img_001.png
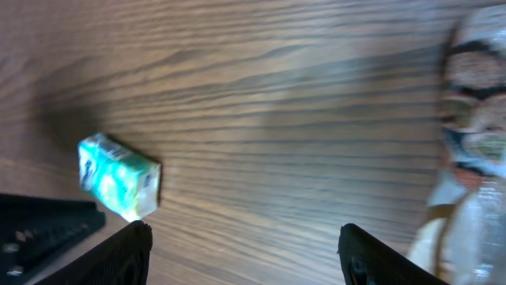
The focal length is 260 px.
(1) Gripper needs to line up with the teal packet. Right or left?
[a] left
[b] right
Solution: [a] left
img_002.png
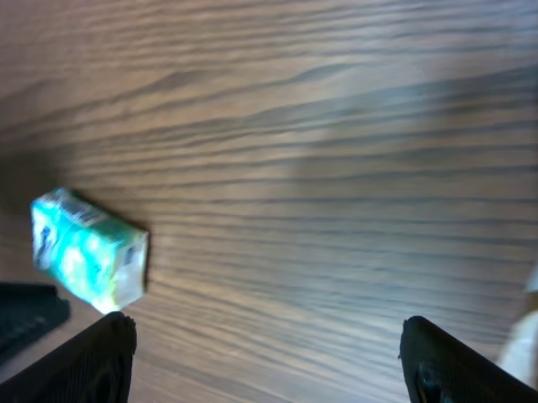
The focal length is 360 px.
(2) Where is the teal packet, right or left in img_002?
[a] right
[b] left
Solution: [b] left
